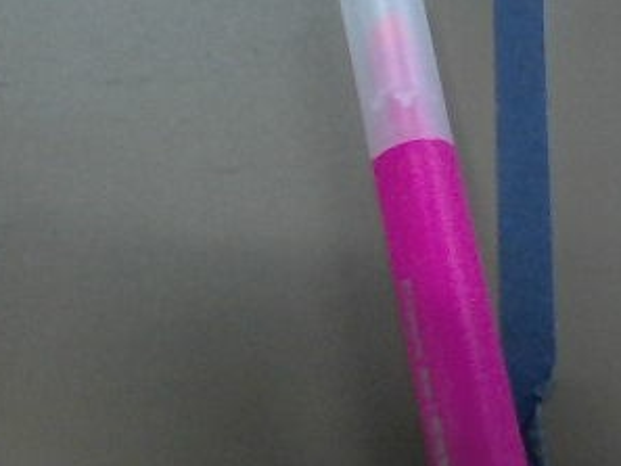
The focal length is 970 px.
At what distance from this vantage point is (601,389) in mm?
171

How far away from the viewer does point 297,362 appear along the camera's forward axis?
17.6 cm

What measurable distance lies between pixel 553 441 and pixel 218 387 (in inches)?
2.35

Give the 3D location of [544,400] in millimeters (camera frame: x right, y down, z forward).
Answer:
(42, 30, 171)

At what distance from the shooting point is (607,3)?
0.617 feet

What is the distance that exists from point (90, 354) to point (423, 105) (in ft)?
0.24

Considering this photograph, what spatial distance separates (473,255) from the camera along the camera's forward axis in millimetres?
166

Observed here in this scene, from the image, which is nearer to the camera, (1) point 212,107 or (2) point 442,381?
(2) point 442,381

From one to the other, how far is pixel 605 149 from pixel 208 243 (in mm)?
77

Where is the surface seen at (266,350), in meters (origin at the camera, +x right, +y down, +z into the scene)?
(-0.008, 0.021, 0.176)

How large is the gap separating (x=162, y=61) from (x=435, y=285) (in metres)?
0.07

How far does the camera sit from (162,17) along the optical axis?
7.56 inches

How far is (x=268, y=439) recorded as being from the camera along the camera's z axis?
6.81 inches

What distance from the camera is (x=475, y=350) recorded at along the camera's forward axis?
0.16 meters

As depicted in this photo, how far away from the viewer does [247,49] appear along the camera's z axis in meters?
0.19

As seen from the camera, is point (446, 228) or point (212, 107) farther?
point (212, 107)

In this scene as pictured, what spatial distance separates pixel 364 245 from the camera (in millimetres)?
180

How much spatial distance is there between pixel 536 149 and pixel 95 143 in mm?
83

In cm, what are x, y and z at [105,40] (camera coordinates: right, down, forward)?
(-3.9, -3.7, 19.2)

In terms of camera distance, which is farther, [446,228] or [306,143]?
[306,143]

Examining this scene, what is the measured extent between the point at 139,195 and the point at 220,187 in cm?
1.5
